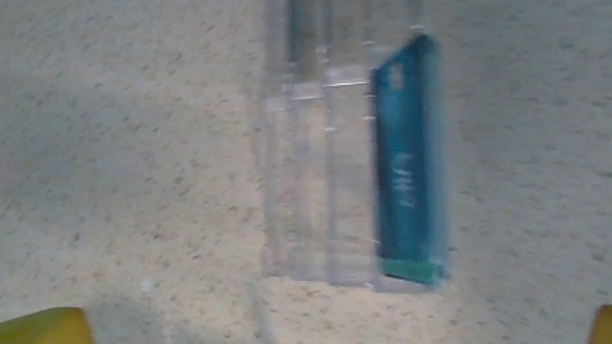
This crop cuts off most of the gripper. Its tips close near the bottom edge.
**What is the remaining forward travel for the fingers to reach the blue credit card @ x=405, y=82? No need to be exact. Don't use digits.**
thirteen centimetres

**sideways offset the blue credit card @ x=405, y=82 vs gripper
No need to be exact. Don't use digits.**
right: three centimetres

